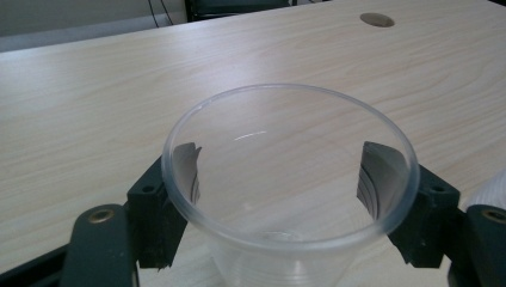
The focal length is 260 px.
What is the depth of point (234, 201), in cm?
15.6
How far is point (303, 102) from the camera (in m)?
0.12
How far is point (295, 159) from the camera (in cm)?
15.0
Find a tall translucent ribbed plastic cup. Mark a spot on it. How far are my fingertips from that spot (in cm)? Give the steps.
Where the fingertips would meet: pixel (275, 160), depth ≈ 11.4 cm
Tall translucent ribbed plastic cup: pixel (267, 182), depth ≈ 16.4 cm
Ahead = object depth - fingertip depth = 16.4 - 11.4 = 5.0 cm
Right of the fingertips ≈ 0.0 cm
Down from the fingertips ≈ 1.7 cm
Total distance = sqrt(ahead^2 + right^2 + down^2) = sqrt(5.0^2 + 0.0^2 + 1.7^2) = 5.3 cm
